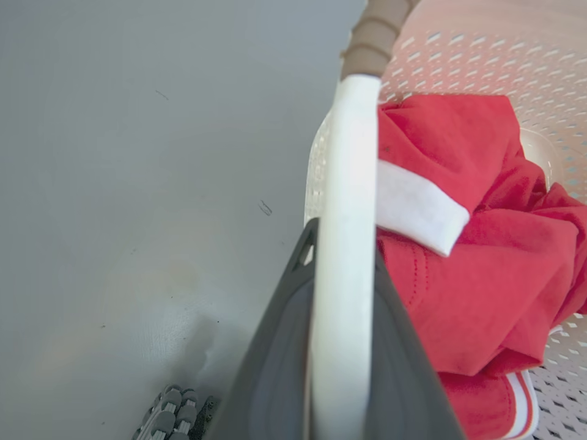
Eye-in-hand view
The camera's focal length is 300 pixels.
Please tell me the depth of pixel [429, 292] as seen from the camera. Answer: 10 centimeters
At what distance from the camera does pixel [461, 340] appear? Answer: 10 centimeters
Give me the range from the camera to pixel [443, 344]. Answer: 11 centimeters
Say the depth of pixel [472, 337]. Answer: 10 centimeters
